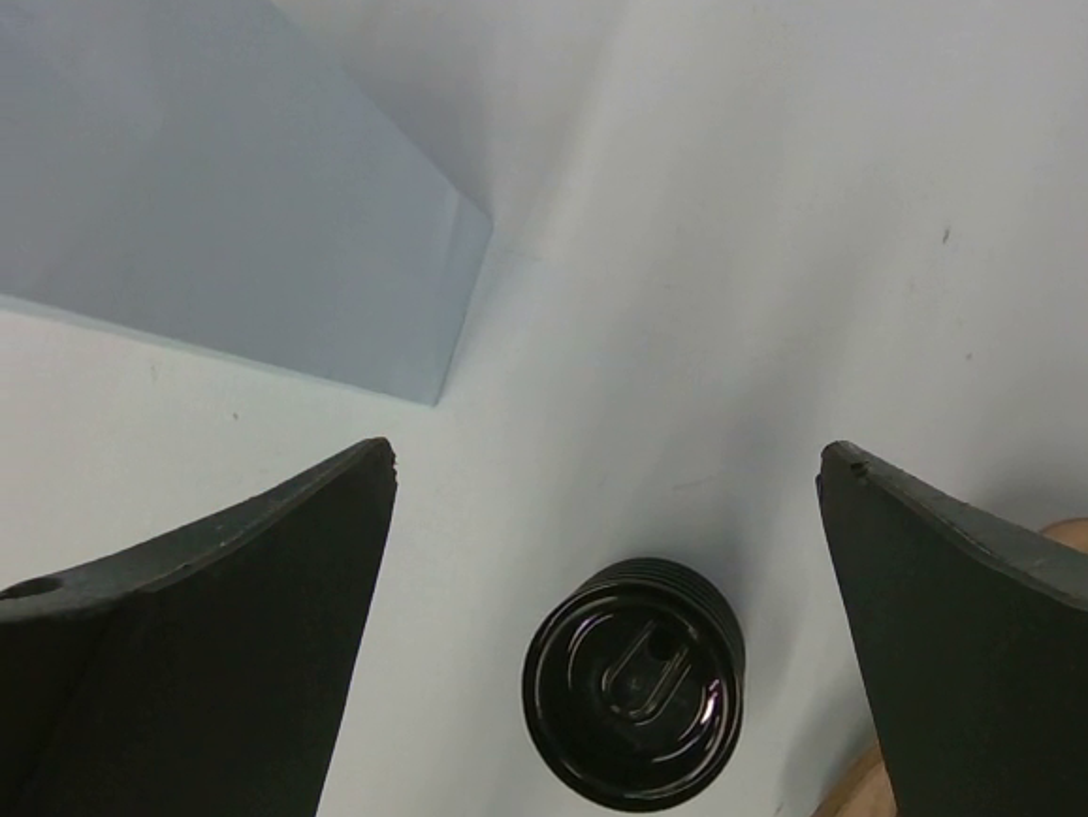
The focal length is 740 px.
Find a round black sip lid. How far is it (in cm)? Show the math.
Position in the image: (633, 672)
Edges: (524, 685), (742, 685)
Apparent size = 742 - 524 = 218 px
Actual size ~ 8.8 cm
Distance = focal length * actual size / apparent size = 740 * 8.8 / 218 = 29.9 cm
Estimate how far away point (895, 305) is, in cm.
37.0
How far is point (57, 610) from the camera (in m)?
0.066
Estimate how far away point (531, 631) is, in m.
0.382
